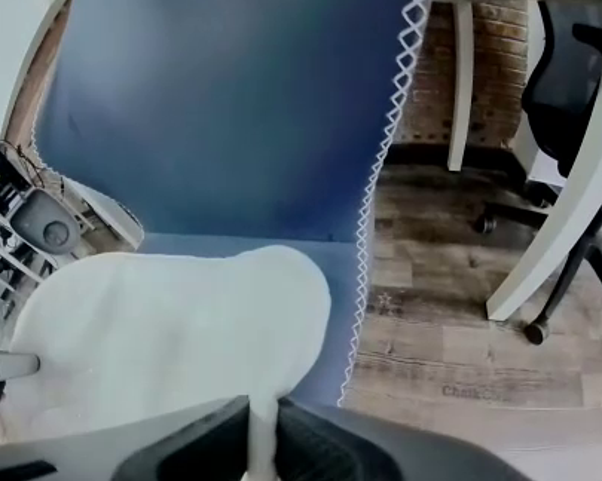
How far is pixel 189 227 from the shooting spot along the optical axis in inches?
11.36

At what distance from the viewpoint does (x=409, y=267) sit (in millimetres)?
703

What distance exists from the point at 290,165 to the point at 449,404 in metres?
0.630

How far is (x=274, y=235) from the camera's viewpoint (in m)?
0.246

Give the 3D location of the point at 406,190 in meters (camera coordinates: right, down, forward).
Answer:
(0.441, -0.216, 0.943)

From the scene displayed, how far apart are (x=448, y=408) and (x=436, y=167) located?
38.56 inches

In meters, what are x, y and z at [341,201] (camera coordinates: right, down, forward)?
(0.034, -0.034, 0.198)

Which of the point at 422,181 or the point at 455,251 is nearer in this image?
the point at 455,251

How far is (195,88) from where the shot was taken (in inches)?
6.26

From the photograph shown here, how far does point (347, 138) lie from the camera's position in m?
0.158

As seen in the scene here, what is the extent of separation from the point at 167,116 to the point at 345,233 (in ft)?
0.659

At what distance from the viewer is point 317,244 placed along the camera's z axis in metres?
0.230

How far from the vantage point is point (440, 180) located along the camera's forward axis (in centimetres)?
94.6

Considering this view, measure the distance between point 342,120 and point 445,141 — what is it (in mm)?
1083

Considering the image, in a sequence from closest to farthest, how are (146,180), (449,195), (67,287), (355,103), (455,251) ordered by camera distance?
(355,103) → (67,287) → (146,180) → (455,251) → (449,195)

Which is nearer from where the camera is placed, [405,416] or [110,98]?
[110,98]

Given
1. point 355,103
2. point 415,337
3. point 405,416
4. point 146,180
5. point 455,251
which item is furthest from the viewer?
point 455,251

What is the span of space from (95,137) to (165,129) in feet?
0.418

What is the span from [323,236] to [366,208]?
49 mm

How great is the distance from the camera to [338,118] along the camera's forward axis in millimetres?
149

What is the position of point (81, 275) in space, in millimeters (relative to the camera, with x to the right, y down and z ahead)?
(-250, 28, 183)

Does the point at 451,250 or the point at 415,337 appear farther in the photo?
the point at 451,250

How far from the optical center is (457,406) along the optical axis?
41.4 centimetres
